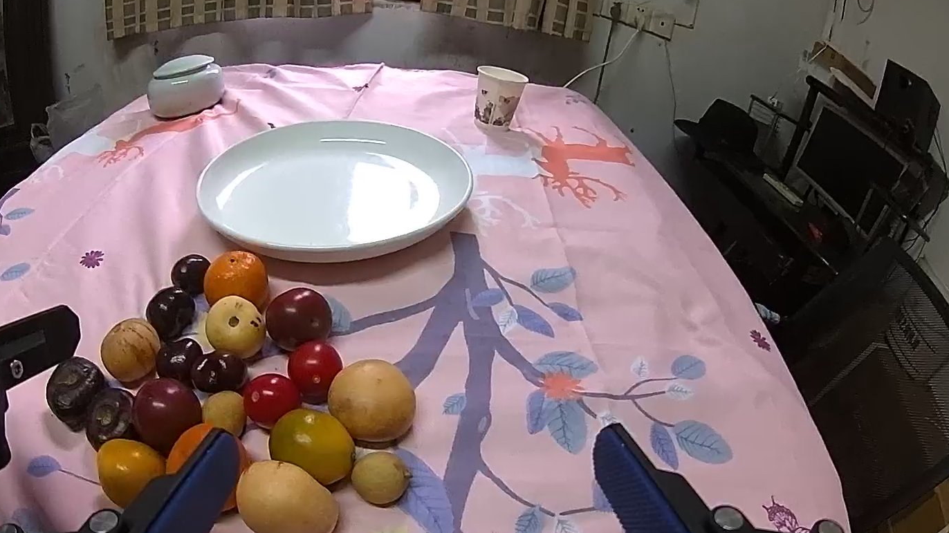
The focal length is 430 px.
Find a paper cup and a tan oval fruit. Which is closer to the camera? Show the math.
Paper cup: pixel (499, 86), depth: about 50.9 cm
Tan oval fruit: pixel (372, 395), depth: about 21.0 cm
Depths: 21.0 < 50.9
Closer: tan oval fruit
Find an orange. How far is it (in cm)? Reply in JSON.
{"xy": [237, 273], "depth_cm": 26.2}
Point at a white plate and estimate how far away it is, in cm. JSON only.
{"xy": [306, 192], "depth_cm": 39.0}
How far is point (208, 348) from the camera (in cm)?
25.3
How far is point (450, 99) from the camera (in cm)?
64.0
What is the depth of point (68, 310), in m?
0.109
